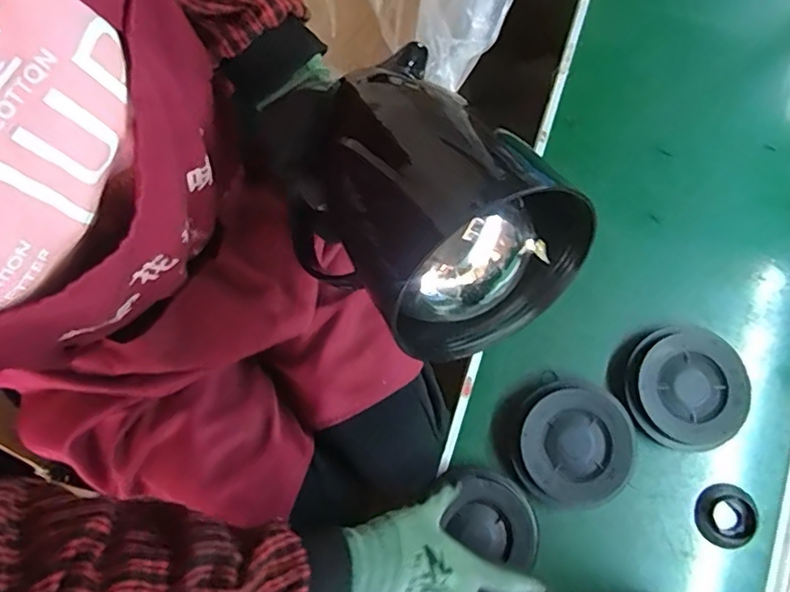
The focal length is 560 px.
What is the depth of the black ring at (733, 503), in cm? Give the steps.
Edge pixels: (725, 483), (725, 548)
Actual size: about 6.5 cm
Size in the image = 548 - 483 = 65 px
Depth = focal length * actual size / size in the image = 560 * 6.5 / 65 = 56.0 cm
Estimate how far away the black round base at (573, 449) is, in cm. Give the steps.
Edge pixels: (572, 378), (572, 507)
Actual size: about 12.8 cm
Size in the image = 507 - 378 = 129 px
Depth = focal length * actual size / size in the image = 560 * 12.8 / 129 = 55.6 cm
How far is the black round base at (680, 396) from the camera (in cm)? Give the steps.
Edge pixels: (623, 389), (751, 389)
Actual size: about 12.9 cm
Size in the image = 751 - 623 = 128 px
Depth = focal length * actual size / size in the image = 560 * 12.9 / 128 = 56.4 cm
